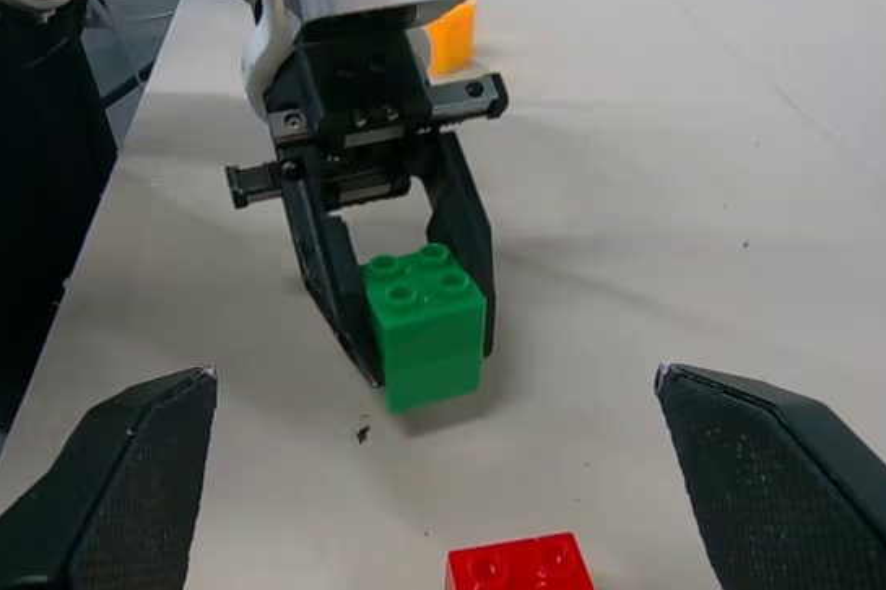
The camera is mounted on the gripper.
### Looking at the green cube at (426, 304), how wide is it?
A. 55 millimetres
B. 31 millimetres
B

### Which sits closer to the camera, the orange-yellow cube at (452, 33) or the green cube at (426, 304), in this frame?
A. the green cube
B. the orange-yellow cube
A

